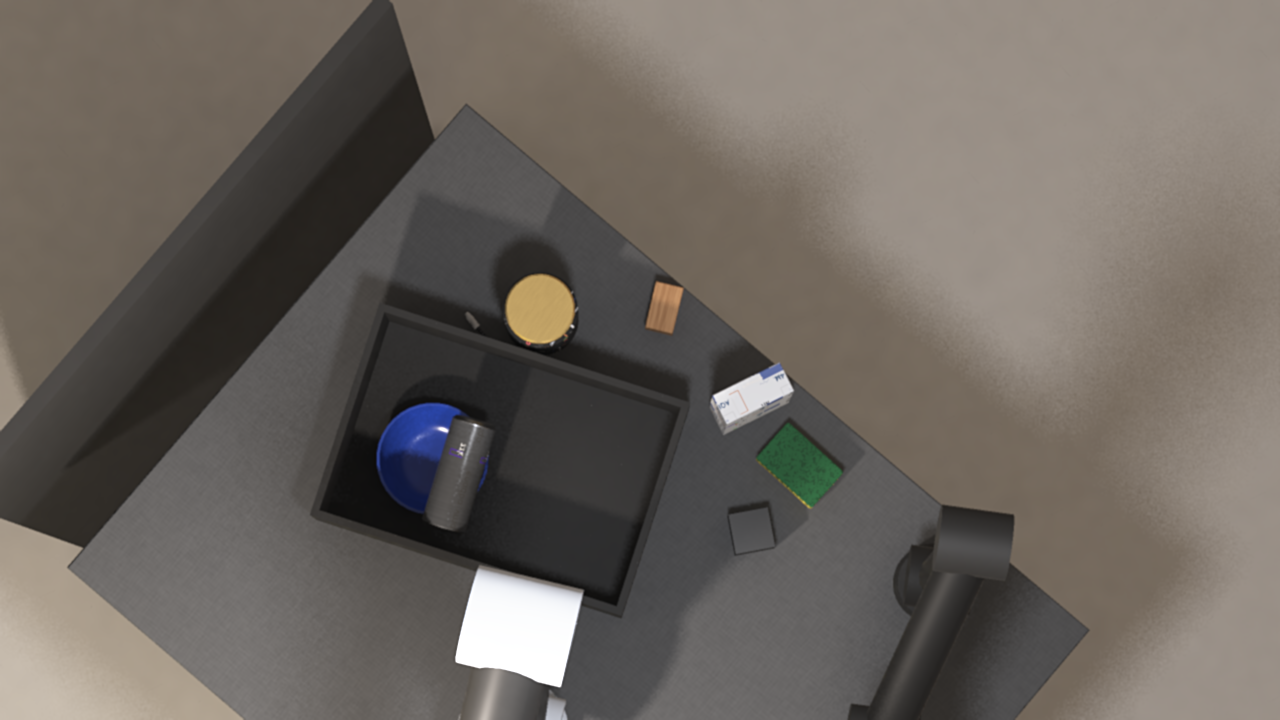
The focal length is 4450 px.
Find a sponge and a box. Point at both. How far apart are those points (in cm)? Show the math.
Sponge: at (799, 465), depth: about 525.4 cm
Box: at (751, 398), depth: about 510.9 cm
Difference in the image plane: about 10.0 cm
Depth difference = 525.4 - 510.9 = 14.5 cm
Total distance = sqrt(difference in the image plane^2 + depth difference^2) = sqrt(10.0^2 + 14.5^2) = 17.6 cm
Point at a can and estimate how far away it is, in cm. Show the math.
Position in the image: (458, 474)
Edges: (442, 530), (475, 419)
Span in the image = sqrt((475 - 442)^2 + (530 - 419)^2) = 116 px
True span: about 13.5 cm
Depth = focal length * true span / span in the image = 4450 * 13.5 / 116 = 517.9 cm
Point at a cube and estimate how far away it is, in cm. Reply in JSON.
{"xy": [751, 531], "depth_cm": 522.9}
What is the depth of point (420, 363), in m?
5.290
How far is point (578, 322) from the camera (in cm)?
528.6
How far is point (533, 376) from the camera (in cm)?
528.9
